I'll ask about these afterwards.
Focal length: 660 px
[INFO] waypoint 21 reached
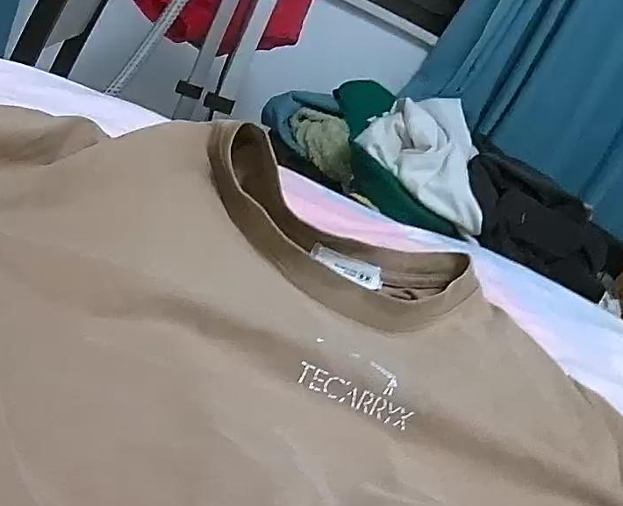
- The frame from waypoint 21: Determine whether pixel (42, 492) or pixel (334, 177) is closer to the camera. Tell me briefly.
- I'd say pixel (42, 492).
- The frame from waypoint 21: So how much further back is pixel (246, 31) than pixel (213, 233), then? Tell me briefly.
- Something like 74.4cm.
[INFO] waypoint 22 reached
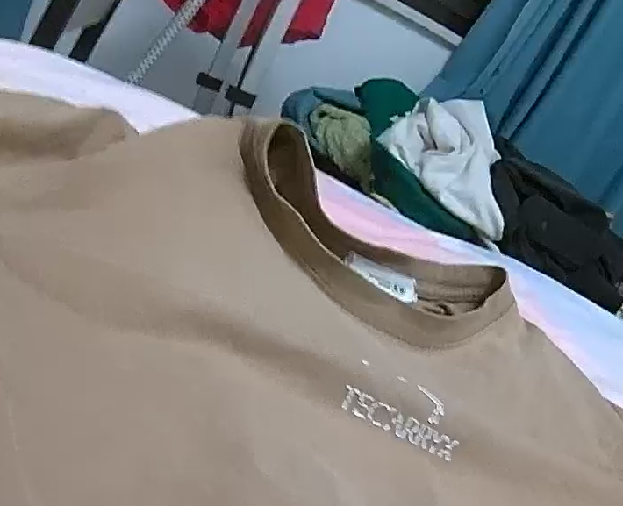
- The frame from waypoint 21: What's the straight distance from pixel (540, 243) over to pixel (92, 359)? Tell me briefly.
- Estimated: 127.6cm.
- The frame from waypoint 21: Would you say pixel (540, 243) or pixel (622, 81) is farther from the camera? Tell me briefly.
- That would be pixel (622, 81).
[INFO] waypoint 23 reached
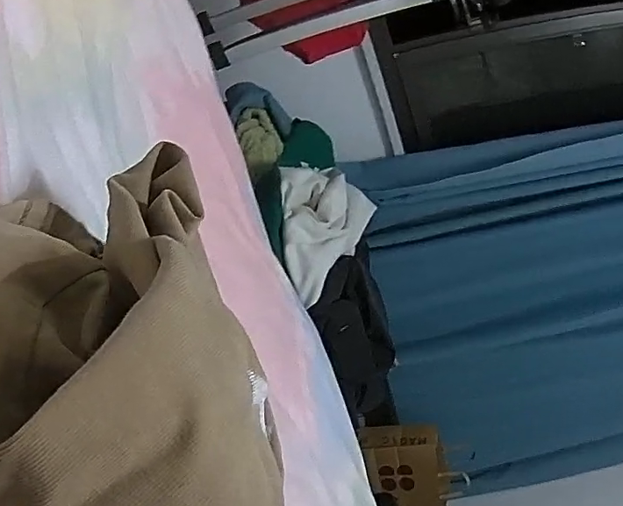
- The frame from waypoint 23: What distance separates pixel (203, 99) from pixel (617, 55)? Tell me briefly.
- About 175.7cm, straight-line.
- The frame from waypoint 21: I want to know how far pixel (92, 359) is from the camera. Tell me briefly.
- It's 24.3cm away.
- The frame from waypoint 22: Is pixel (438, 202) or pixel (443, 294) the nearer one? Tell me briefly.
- Pixel (443, 294) is in front.
